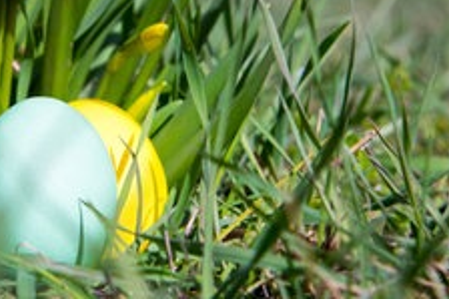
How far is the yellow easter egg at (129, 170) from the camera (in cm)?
60.6
